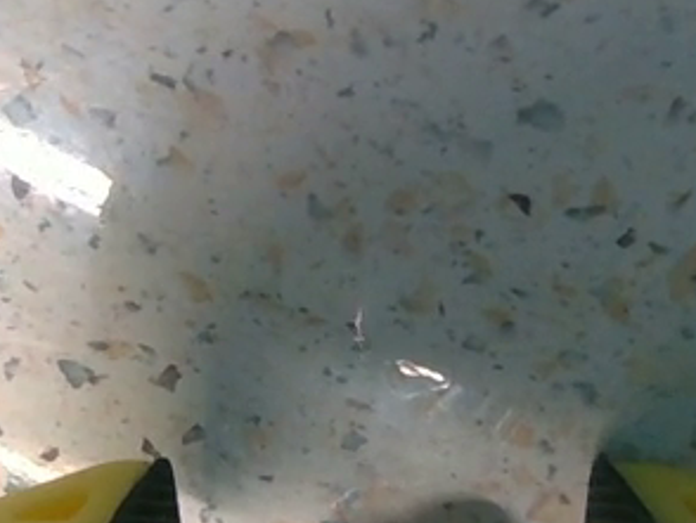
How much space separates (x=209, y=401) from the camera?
0.097 metres

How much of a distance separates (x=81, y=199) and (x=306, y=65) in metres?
0.026

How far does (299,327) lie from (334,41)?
2.9cm

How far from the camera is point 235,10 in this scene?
77 millimetres

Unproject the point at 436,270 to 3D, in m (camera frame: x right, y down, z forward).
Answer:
(0.008, 0.001, 0.086)

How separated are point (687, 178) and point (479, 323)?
2.3 centimetres

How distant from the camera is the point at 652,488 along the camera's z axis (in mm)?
82

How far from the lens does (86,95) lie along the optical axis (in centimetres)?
8.3

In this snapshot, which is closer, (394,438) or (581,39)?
(581,39)

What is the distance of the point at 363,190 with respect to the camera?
3.27 inches

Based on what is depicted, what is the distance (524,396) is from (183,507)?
0.130ft

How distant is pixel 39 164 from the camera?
87 mm

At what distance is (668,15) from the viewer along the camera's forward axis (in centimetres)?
7.1

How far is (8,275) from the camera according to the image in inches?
3.69

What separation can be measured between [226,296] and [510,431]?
0.031 m

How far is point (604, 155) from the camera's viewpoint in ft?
0.255

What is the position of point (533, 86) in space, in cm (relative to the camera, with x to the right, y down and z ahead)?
(1.5, -1.5, 7.6)

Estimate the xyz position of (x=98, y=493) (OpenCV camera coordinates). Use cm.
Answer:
(-2.2, 2.0, 8.3)

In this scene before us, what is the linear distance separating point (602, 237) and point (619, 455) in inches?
0.93
